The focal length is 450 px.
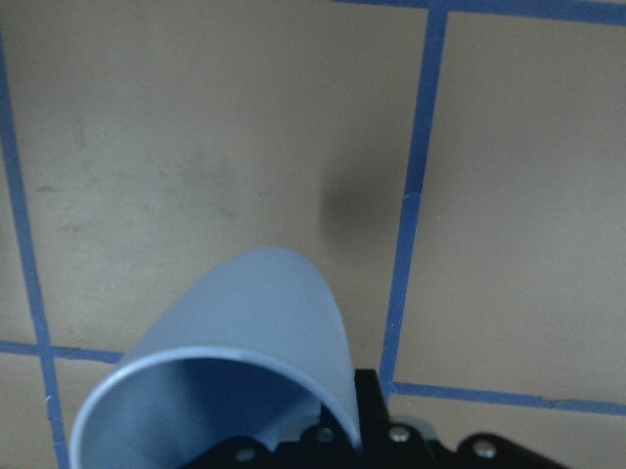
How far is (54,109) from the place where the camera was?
0.257m

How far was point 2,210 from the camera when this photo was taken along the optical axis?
0.281 meters

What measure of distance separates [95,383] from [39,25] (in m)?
0.234

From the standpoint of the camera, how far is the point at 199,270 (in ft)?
0.941

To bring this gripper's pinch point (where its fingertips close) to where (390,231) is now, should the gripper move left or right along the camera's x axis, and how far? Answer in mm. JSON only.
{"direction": "right", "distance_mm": 33}

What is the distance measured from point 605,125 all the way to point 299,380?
8.82 inches

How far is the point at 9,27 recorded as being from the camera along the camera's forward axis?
243 millimetres

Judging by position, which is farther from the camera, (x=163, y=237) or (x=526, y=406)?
(x=526, y=406)

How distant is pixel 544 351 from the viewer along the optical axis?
29.1cm

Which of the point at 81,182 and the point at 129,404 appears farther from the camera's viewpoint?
the point at 81,182

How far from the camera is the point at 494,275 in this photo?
0.275m

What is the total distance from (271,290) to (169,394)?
0.056 meters

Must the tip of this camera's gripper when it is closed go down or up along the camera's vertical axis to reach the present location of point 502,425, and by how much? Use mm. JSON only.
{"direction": "down", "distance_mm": 75}

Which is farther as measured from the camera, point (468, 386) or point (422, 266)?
point (468, 386)

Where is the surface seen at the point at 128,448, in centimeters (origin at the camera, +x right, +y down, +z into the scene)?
(-5.9, 6.7, 14.3)

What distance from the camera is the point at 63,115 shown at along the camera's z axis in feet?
0.847

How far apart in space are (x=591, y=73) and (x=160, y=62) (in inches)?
8.88

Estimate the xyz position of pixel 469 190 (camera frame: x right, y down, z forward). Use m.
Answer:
(0.087, -0.025, 0.258)

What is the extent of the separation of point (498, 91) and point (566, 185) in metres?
0.067

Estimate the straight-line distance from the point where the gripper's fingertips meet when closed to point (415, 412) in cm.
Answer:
17.8

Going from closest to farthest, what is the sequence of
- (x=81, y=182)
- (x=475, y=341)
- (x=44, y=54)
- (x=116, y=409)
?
(x=116, y=409) < (x=44, y=54) < (x=81, y=182) < (x=475, y=341)

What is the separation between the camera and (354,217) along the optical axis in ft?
0.880

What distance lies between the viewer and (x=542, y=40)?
22.9cm

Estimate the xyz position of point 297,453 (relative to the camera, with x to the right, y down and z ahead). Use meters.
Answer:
(-0.004, 0.052, 0.108)

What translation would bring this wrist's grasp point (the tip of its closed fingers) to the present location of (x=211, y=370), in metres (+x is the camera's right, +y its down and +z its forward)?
(-0.054, -0.001, 0.027)

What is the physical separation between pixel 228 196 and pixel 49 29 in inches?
5.09

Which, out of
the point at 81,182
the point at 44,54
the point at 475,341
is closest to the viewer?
the point at 44,54
